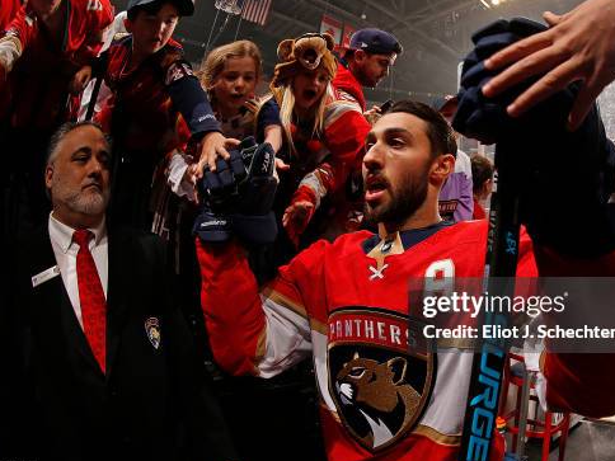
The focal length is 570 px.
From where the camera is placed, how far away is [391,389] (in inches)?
56.4

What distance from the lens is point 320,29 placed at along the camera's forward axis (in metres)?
6.31

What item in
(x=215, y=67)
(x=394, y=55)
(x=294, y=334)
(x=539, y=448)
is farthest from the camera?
(x=539, y=448)

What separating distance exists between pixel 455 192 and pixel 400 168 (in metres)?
1.13

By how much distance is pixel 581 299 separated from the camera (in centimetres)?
92

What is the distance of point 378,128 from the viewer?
168 centimetres

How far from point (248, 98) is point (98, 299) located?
110 centimetres

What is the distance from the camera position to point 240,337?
1.60 meters

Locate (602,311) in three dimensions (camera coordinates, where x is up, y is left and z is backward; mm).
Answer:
(-136, -493, -919)

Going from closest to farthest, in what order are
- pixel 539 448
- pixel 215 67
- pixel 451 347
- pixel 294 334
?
pixel 451 347, pixel 294 334, pixel 215 67, pixel 539 448

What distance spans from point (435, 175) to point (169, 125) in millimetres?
1078

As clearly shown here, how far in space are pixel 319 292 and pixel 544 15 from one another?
3.46 feet

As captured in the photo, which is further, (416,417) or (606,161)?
(416,417)

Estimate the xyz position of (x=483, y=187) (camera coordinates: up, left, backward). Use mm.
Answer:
(287, -1170, -3705)

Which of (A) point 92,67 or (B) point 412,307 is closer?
(B) point 412,307

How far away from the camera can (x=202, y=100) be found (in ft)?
6.26

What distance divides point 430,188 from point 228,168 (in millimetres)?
596

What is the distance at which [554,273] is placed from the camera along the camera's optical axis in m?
0.88

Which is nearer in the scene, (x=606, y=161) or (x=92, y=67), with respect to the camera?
(x=606, y=161)

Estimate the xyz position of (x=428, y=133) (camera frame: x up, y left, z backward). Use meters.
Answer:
(0.29, -0.37, -1.68)

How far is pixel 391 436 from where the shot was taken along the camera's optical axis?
4.63ft

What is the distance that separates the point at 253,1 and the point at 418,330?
4.61m

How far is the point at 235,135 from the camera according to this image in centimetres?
239
